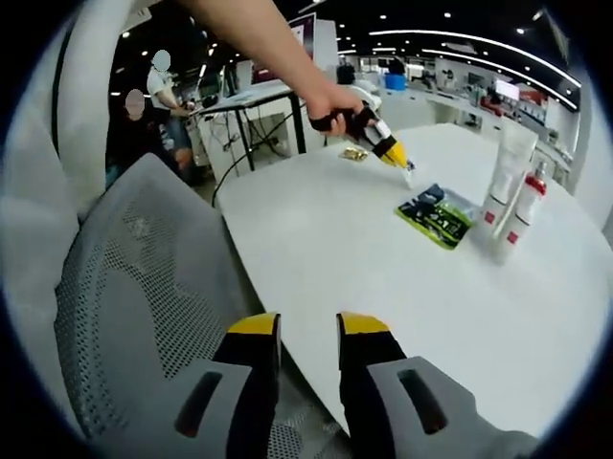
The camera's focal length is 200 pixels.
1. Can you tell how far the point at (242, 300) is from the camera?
224 millimeters.
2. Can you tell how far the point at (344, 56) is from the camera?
3514 millimeters.
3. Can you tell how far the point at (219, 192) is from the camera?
408 millimeters.
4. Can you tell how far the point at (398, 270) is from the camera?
229 millimeters.
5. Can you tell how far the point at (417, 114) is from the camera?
2066 millimeters.
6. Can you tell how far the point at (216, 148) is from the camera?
1569 millimeters.
